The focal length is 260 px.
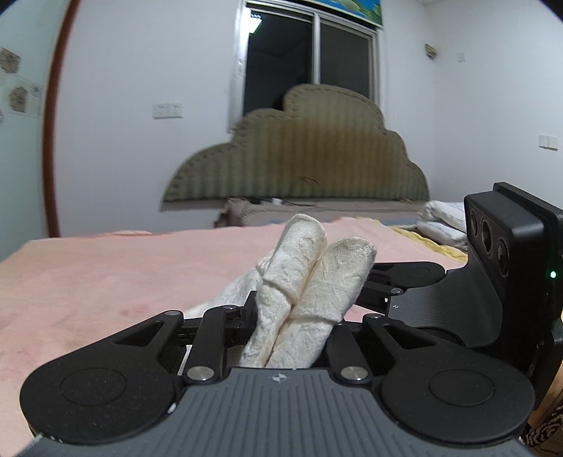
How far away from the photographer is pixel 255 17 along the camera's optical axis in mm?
1300

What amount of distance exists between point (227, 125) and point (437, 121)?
180.3cm

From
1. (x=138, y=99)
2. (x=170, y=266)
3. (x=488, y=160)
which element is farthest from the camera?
(x=488, y=160)

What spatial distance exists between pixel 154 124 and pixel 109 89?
1.298 feet

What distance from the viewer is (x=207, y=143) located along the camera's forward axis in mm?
1418

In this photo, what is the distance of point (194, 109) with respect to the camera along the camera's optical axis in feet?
4.40

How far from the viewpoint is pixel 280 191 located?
5.237ft

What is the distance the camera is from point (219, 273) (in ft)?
1.70

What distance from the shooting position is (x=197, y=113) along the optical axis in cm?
135.3

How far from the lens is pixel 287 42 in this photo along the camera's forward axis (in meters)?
1.43

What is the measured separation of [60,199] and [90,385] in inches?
68.59

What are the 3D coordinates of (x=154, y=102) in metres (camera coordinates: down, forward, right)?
(-0.778, 1.246, -0.722)

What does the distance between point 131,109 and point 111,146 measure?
0.794 ft

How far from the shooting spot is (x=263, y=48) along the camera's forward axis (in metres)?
1.40

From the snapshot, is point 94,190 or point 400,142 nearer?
point 94,190

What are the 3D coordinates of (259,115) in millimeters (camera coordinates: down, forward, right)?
(-722, 1434, -115)

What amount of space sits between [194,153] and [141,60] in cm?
71.1

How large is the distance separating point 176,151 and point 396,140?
160.0cm

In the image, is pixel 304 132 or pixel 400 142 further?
pixel 400 142

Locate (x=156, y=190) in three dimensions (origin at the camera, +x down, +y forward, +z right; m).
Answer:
(-0.270, 1.389, -0.716)

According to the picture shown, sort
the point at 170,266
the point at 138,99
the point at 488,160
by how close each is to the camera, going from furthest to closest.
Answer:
the point at 488,160, the point at 138,99, the point at 170,266

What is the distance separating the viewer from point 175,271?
1.649 feet
